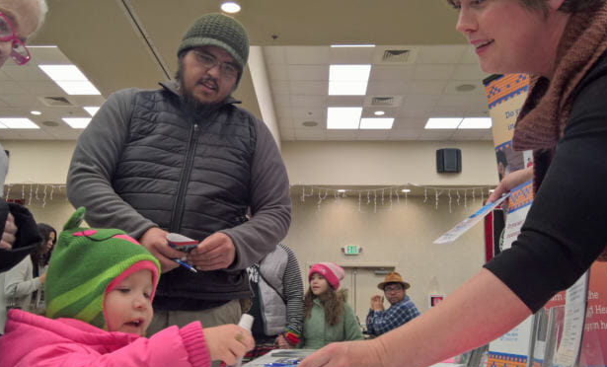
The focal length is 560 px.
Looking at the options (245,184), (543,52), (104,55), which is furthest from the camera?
(104,55)

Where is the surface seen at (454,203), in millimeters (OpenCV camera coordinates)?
(3035, 412, 11261)

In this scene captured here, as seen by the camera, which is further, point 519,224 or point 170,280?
point 519,224

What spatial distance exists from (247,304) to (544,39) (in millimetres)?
1838

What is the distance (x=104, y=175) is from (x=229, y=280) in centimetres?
47

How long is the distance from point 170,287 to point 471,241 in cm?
1029

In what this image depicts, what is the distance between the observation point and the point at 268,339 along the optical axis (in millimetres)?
3811

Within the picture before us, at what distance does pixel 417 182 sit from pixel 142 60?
6553mm

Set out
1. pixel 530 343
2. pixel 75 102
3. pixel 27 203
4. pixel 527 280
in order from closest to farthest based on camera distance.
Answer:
pixel 527 280 < pixel 530 343 < pixel 75 102 < pixel 27 203

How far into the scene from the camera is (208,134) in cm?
167

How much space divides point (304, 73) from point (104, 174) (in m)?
6.08

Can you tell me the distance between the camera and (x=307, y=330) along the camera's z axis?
15.6 ft

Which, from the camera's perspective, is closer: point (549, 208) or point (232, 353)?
point (549, 208)

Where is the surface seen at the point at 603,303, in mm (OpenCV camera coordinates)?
(857, 344, 1603)

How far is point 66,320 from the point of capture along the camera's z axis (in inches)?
45.9

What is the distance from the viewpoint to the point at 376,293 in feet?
35.5

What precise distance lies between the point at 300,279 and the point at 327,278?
2.32ft

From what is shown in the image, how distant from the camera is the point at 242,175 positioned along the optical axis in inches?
66.3

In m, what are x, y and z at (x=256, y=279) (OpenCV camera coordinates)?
(-0.33, 0.66, 3.77)

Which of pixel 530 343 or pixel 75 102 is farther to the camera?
pixel 75 102

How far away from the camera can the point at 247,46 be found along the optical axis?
1.79 m

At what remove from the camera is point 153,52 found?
5.16m

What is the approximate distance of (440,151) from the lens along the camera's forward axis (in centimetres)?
1037
